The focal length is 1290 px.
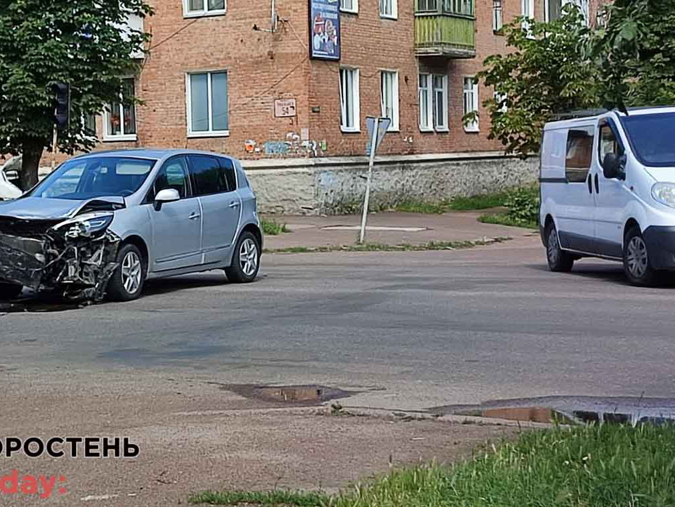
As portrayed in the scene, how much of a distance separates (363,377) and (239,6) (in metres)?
25.9

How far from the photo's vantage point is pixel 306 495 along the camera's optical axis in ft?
18.9

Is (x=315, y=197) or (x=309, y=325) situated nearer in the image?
(x=309, y=325)

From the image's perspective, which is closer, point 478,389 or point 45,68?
point 478,389

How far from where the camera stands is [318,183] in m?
33.5

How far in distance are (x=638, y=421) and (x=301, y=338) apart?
14.7ft

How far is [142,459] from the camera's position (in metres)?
6.66

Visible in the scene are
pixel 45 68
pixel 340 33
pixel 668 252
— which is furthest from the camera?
pixel 340 33

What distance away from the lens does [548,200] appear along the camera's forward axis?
19.0m

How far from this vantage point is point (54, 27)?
96.9 ft

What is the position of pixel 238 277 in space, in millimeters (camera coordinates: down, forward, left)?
(307, 16746, 1290)

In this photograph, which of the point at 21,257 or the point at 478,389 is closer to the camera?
the point at 478,389

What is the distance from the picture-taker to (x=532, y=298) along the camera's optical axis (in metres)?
14.4

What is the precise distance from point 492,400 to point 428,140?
103 feet

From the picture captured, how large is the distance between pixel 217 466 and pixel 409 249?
19.2 m

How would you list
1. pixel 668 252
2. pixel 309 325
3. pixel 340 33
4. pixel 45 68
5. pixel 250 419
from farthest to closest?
pixel 340 33 → pixel 45 68 → pixel 668 252 → pixel 309 325 → pixel 250 419

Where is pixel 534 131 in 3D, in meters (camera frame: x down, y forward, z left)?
(-3.01, 31.98, -4.89)

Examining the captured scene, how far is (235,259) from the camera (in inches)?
656

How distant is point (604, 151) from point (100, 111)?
1646 cm

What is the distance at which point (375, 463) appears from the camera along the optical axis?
6.51m

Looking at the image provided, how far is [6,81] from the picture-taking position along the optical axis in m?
28.8

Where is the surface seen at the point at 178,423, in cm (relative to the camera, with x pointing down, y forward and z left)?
(100, 758, 94)

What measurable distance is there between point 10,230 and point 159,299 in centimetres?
189
